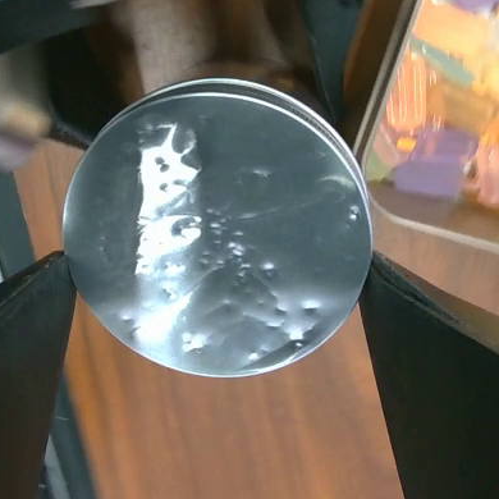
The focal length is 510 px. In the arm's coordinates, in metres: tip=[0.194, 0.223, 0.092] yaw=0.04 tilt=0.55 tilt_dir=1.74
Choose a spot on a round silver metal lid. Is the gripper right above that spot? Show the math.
Round silver metal lid: at (219, 221)
Where the gripper would land: (217, 261)
Offset right in the picture: about 0.002 m
Offset up in the picture: about 0.018 m
Picture right, in the arm's axes = (cos(yaw), sin(yaw)) = (cos(0.04), sin(0.04)) = (0.999, 0.040)
Picture up, in the arm's axes = (-sin(yaw), cos(yaw)) = (-0.040, 0.999)
Move = offset right * picture right + offset up * picture up = 0.002 * (0.999, 0.040) + 0.018 * (-0.040, 0.999) = (0.001, 0.018) m
Goal = tip + move = (0.194, 0.223) + (0.001, 0.018) = (0.195, 0.241) m
Length of the move = sqrt(0.001^2 + 0.018^2) = 0.018 m
Lined up (within 0.02 m)? 0.018 < 0.02, so yes
